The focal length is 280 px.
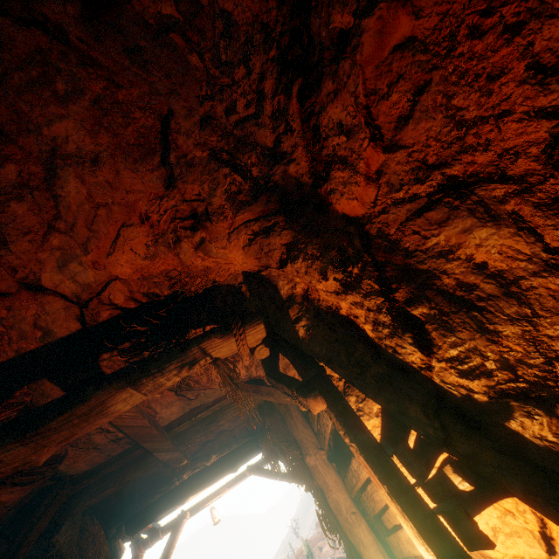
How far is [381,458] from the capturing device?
2.38m

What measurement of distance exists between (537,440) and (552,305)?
823mm

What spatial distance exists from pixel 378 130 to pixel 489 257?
0.91 meters

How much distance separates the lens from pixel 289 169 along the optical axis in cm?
230

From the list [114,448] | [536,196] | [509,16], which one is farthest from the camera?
[114,448]

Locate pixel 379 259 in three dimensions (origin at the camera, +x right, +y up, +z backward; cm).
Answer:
(70, 14, -195)

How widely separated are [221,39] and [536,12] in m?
1.91

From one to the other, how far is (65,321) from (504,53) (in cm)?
369

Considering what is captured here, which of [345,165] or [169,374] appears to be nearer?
[345,165]

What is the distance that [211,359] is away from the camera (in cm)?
305

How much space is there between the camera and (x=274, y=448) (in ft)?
19.9

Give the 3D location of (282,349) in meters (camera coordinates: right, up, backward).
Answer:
(0.04, -0.84, -3.32)

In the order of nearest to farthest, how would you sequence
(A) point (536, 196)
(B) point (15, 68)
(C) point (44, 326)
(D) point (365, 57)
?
(A) point (536, 196) < (D) point (365, 57) < (B) point (15, 68) < (C) point (44, 326)

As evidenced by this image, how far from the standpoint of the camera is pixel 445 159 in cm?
135

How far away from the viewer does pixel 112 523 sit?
543cm

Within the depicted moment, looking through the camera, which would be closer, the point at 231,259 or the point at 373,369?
the point at 373,369

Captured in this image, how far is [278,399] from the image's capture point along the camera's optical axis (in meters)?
4.74

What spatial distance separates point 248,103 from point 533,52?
180 centimetres

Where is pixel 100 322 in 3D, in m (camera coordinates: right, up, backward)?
(-1.94, -0.47, -3.02)

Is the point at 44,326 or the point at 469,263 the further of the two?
the point at 44,326

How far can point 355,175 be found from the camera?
1875 millimetres

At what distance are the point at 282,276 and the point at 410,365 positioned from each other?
1.51m

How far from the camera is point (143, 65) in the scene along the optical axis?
1999 millimetres
